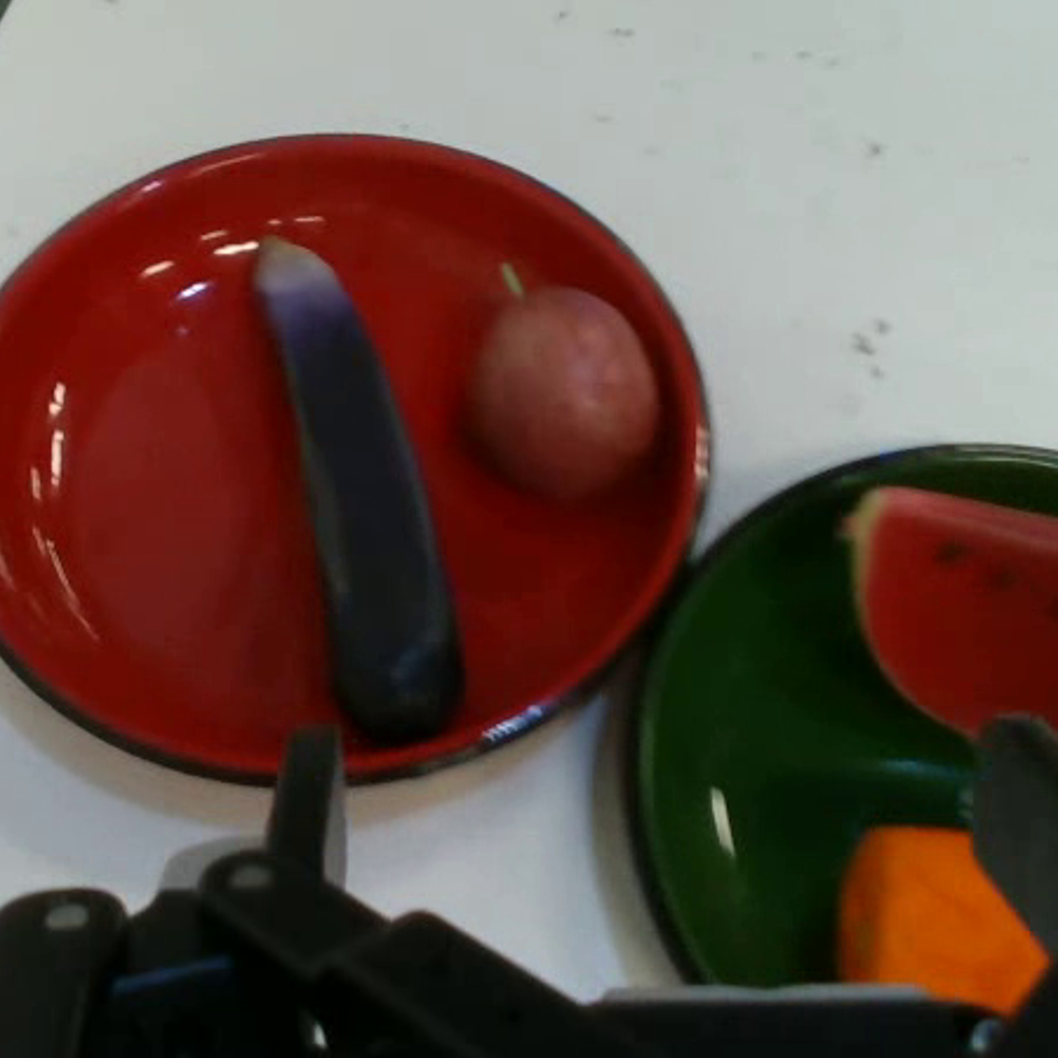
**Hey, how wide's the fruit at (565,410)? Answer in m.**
0.059 metres, roughly.

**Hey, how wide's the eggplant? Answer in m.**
0.034 metres, roughly.

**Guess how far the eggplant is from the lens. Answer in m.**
I'd estimate 0.407 metres.

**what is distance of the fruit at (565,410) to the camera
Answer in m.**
It's about 0.426 metres away.

